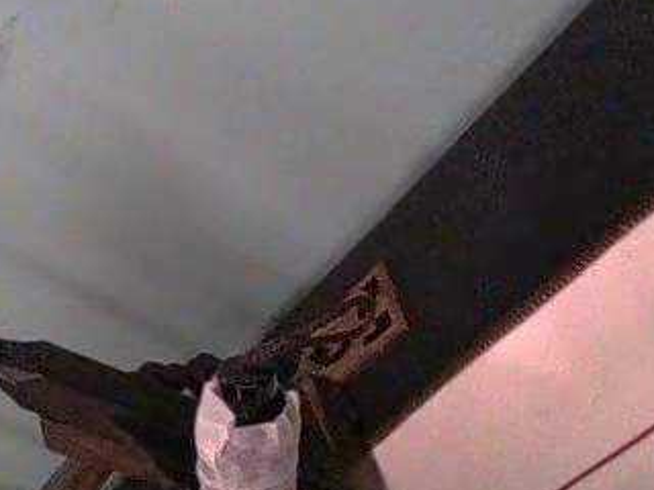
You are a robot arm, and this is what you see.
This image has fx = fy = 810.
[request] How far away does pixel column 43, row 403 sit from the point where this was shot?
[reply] Maybe 20.6 centimetres.
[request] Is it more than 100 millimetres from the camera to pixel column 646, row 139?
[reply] yes
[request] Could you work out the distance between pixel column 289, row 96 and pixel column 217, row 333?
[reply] It's about 12.7 centimetres.
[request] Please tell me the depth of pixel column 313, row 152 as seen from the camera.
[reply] Its depth is about 32.7 centimetres.
